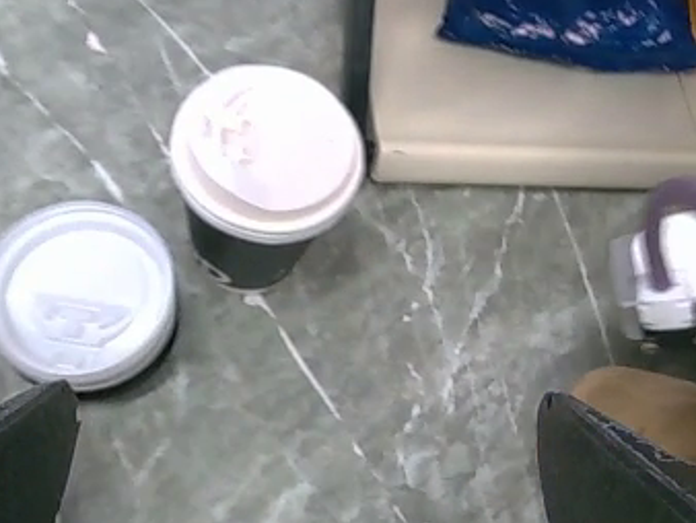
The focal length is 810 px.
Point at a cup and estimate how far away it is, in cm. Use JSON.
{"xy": [266, 151], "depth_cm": 36.9}
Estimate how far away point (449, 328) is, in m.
0.48
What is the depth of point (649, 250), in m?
0.32
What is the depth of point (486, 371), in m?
0.48
